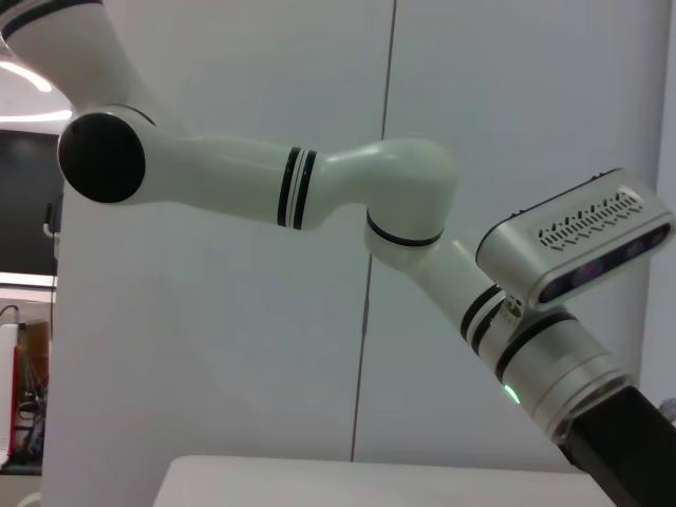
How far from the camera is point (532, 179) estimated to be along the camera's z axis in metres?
0.781

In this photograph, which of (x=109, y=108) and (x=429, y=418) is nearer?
(x=109, y=108)

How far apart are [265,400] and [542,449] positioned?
347 millimetres

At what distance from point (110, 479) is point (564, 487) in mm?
525

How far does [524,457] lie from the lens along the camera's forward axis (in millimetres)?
801

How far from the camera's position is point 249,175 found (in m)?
0.391

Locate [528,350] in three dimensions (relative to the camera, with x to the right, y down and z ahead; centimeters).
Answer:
(11.0, 5.7, 38.4)

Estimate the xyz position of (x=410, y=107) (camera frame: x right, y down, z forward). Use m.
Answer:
(0.077, -0.177, 0.761)

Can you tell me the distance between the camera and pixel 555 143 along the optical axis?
0.780 meters

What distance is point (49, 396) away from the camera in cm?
74.0

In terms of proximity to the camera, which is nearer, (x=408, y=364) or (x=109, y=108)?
(x=109, y=108)

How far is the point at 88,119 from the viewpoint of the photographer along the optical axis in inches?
14.74

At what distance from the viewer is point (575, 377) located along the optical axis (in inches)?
14.38

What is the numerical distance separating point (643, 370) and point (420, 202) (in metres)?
0.514

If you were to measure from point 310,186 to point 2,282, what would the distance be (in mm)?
3786

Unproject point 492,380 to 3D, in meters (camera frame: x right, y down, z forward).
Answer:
(0.182, 0.155, 0.793)

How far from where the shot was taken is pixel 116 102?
0.407m

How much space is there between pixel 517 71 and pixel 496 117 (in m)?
0.060

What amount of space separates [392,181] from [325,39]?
1.337 ft

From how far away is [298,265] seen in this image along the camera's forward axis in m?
0.765
